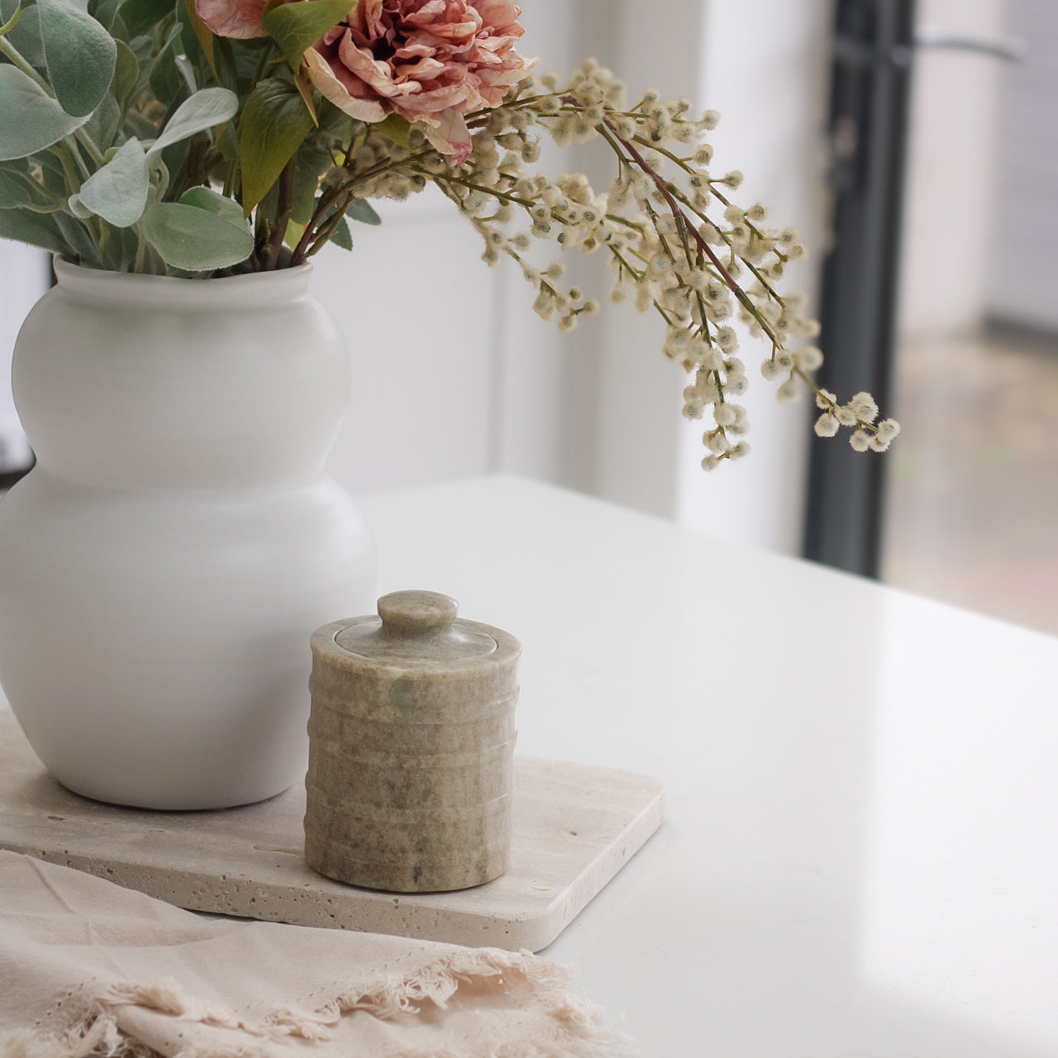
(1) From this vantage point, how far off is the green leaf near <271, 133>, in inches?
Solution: 39.4
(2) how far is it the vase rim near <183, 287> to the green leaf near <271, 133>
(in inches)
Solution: 3.5
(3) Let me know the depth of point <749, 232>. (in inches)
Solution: 40.6
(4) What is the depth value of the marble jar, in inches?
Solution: 40.0
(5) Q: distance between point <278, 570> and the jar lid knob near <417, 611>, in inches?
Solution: 3.1
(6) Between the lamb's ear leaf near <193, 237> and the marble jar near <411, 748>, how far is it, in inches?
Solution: 9.3
